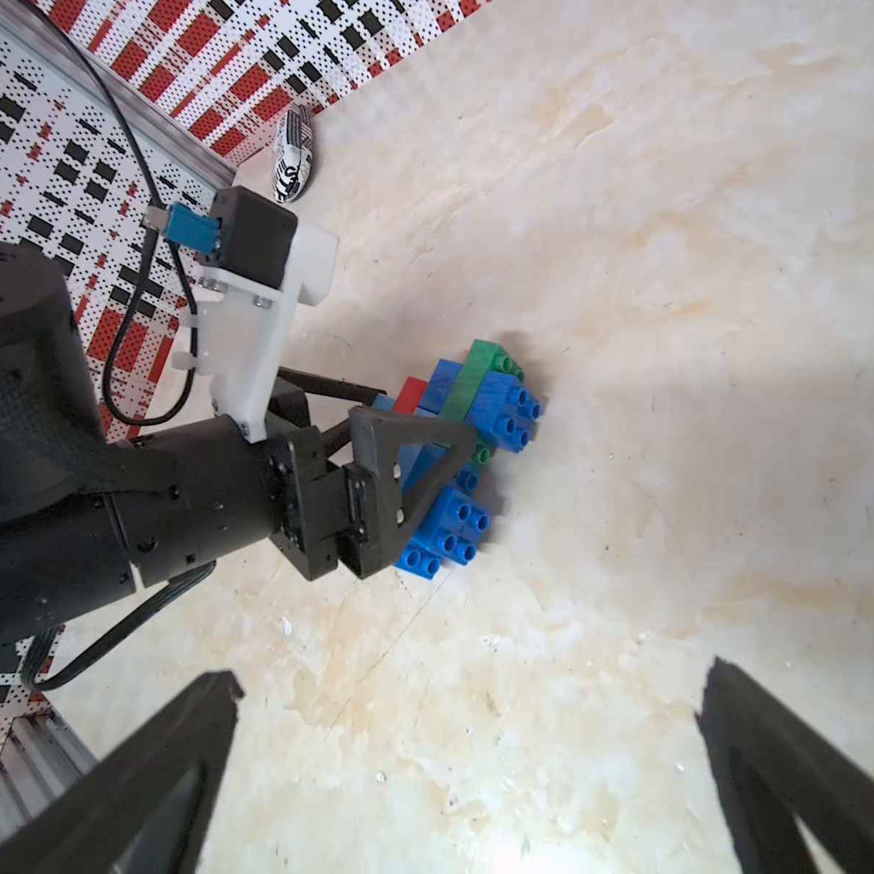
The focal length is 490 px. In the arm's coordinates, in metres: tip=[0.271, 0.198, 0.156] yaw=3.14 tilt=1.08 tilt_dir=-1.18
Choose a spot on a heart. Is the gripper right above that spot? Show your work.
Heart: pixel (502, 412)
Going straight down, the gripper lands at: (672, 713)
Gap right in the image ≈ -0.055 m
Gap up in the image ≈ 0.135 m
Image right, in the arm's axes = (cos(yaw), sin(yaw)) = (cos(3.14), sin(3.14)) = (-1.000, 0.002)
Image up, in the arm's axes = (-sin(yaw), cos(yaw)) = (-0.002, -1.000)
Move = gap right × image right + gap up × image up = -0.055 × (-1.000, 0.002) + 0.135 × (-0.002, -1.000) = (0.055, -0.135) m
Target = tip + move = (0.271, 0.198) + (0.055, -0.135) = (0.326, 0.063) m
Distance to move = √(0.055² + (-0.135)²) = 0.146 m
Lined up (within 0.02 m)? 0.146 ≥ 0.02, so no
